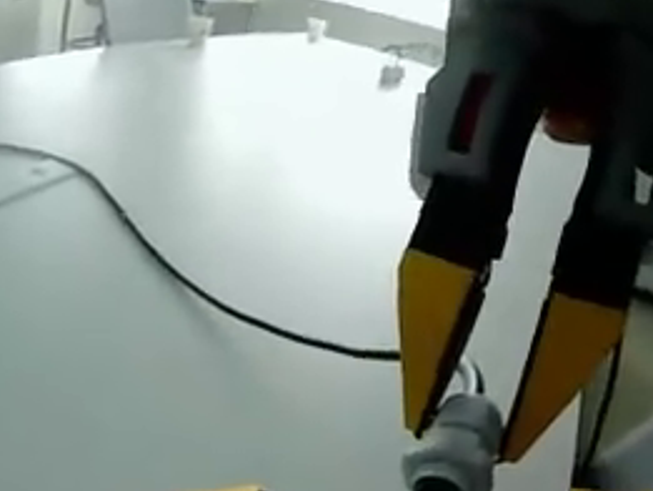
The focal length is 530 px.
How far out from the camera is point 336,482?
287mm

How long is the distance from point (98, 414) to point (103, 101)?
0.677 metres

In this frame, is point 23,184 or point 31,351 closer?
point 31,351

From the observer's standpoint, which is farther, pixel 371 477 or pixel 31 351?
pixel 31 351

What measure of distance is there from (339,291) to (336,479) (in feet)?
0.663

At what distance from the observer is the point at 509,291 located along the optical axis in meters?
0.521

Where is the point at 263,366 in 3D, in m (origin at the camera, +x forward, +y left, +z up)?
(0.363, 0.045, -0.084)

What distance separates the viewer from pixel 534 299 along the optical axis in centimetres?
51.6

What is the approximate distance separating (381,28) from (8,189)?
229.3cm

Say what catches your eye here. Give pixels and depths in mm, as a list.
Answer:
- gland [451,467]: 115 mm

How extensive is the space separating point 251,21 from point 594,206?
304.1 cm

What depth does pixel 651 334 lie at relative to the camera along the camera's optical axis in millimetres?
2000

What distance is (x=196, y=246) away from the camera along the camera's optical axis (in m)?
0.485

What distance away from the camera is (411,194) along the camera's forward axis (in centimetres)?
70.6

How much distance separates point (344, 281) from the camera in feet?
1.577

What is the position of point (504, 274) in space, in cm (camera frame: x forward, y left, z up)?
(55.0, -19.2, -3.1)

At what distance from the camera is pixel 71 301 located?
379 millimetres

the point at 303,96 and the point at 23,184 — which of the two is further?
the point at 303,96
